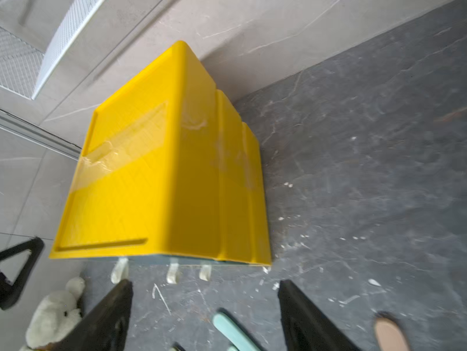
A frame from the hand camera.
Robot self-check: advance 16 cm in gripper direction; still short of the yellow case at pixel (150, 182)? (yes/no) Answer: No.
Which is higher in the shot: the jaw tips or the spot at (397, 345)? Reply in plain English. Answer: The jaw tips are higher in the shot.
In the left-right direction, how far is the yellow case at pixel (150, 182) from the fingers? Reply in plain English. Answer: I need to move sideways to line up with the yellow case at pixel (150, 182), and the move is 4.8 cm left.
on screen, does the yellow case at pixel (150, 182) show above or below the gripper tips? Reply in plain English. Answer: In the 2D image, the yellow case at pixel (150, 182) is above the gripper tips.
